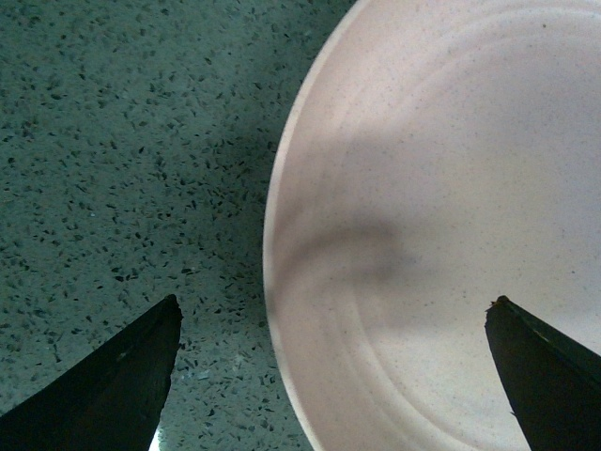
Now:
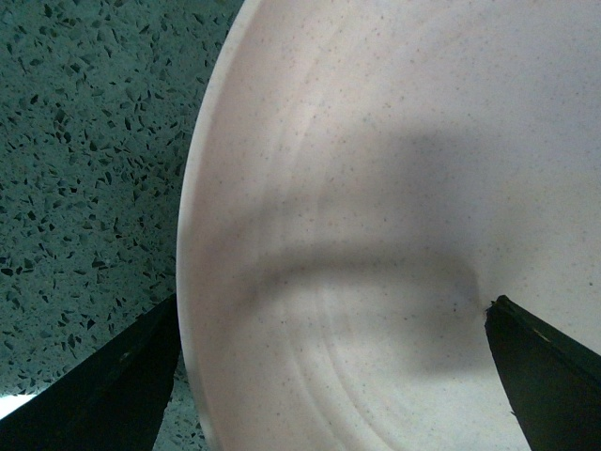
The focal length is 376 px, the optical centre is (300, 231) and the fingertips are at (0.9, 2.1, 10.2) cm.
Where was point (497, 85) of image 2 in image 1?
[482, 122]
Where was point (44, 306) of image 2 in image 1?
[146, 305]
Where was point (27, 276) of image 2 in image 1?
[134, 282]
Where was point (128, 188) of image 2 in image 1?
[208, 212]
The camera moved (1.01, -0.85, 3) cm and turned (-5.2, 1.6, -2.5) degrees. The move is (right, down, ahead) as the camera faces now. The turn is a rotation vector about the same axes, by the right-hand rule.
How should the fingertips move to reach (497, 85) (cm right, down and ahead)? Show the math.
In image 1: (482, 122)
Lens distortion: small
With the camera's turn undone = (482, 122) rotated by (5.2, -1.6, 2.5) degrees = (480, 94)
Shift in x = 480 - 497 = -17 px
Pixels from centre = 480 - 300 = 180 px
Depth = (focal length × move right - pixels from centre × move ahead) / shift = (376 × 1.01 - 180 × 3) / (-17) = (379.76 - 540) / (-17) = -160.24 / (-17) = 9.4 cm
Right of the camera = (x - centre x) × depth / focal length = (497 - 300) × 9.4 / 376 = 4.9 cm
Down from the camera = (y - centre y) × depth / focal length = (85 - 231) × 9.4 / 376 = -3.7 cm
From the fingertips = (right, down, depth) - fingertips = (4.9, -3.7, 9.4) - (0.9, 2.1, 10.2) = (4.0, -5.8, -0.8) cm
Between the fingers? no
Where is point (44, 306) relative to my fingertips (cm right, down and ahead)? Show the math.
In image 1: (146, 305)
Lens distortion: small
With the camera's turn undone = (146, 305) rotated by (5.2, -1.6, 2.5) degrees = (133, 264)
Shift in x = 133 - 44 = 89 px
Pixels from centre = 133 - 300 = -167 px
Depth = (focal length × move right - pixels from centre × move ahead) / shift = (376 × 1.01 - (-167) × 3) / 89 = (379.76 - (-501)) / 89 = 880.76 / 89 = 9.9 cm
Right of the camera = (x - centre x) × depth / focal length = (44 - 300) × 9.9 / 376 = -6.7 cm
Down from the camera = (y - centre y) × depth / focal length = (306 - 231) × 9.9 / 376 = 2.0 cm
From the fingertips = (right, down, depth) - fingertips = (-6.7, 2.0, 9.9) - (0.9, 2.1, 10.2) = (-7.6, -0.1, -0.3) cm
Between the fingers? no
